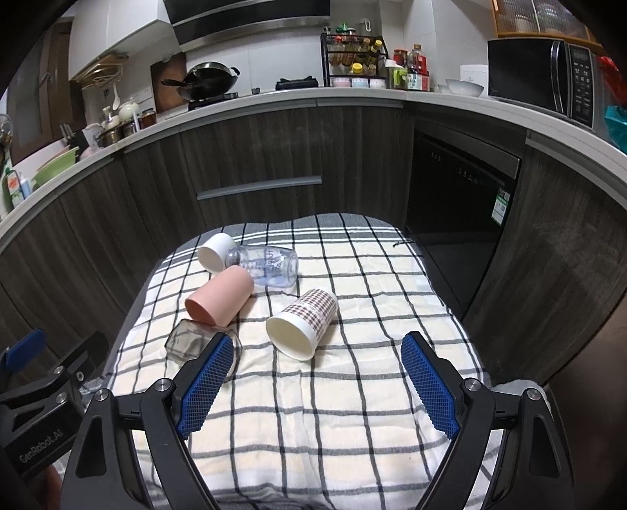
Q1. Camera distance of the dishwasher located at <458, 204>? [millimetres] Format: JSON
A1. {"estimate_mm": 645}

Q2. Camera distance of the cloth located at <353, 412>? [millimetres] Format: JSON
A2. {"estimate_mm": 250}

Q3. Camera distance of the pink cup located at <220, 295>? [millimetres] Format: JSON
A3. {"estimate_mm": 335}

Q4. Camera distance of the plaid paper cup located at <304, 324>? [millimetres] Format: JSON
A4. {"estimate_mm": 282}

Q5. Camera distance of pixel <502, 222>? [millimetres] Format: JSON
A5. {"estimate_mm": 448}

